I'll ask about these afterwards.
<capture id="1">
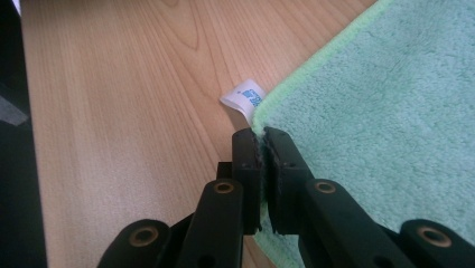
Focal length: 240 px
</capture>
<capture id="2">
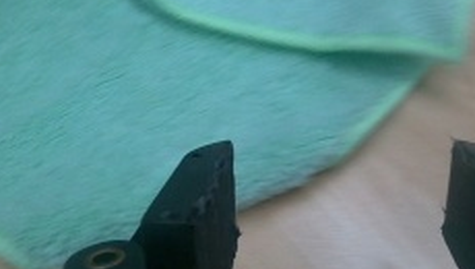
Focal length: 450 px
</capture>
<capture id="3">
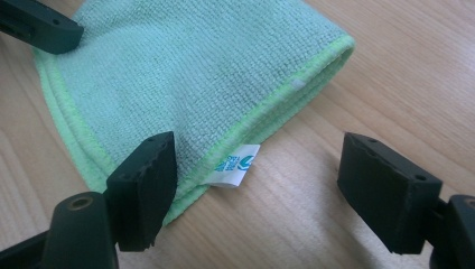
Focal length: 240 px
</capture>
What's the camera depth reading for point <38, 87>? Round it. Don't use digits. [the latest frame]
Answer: Fourteen centimetres.
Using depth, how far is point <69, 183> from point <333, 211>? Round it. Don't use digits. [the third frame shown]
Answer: Twelve centimetres.
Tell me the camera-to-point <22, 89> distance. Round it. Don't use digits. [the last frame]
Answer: Fourteen centimetres.
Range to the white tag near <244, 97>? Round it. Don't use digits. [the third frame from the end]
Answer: Twelve centimetres.
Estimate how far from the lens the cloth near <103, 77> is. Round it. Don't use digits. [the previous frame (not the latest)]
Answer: Twenty-one centimetres.
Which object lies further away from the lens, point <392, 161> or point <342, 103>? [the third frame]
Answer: Point <342, 103>.
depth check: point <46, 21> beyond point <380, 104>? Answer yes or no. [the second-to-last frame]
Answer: Yes.
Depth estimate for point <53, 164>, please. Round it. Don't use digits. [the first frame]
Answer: Thirteen centimetres.
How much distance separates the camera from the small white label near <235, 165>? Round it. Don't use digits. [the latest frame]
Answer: Nine centimetres.
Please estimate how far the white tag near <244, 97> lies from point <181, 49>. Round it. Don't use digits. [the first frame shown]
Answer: Six centimetres.
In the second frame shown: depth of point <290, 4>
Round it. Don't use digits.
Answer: Twenty-one centimetres.
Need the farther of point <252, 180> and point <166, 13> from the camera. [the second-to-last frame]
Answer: Point <166, 13>.
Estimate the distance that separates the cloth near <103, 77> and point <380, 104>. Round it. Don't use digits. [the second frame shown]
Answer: Twelve centimetres.
